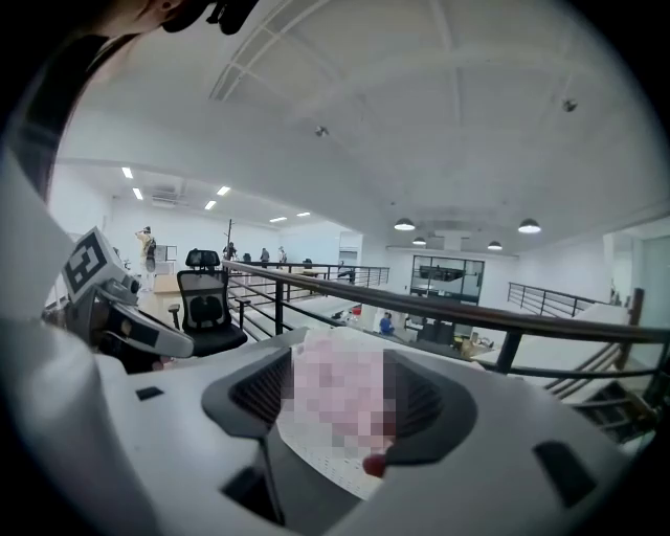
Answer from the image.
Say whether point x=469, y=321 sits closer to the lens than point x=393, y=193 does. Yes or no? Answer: yes
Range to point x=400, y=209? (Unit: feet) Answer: 15.7
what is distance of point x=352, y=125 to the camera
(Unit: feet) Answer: 7.2
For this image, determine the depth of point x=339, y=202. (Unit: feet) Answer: 12.0
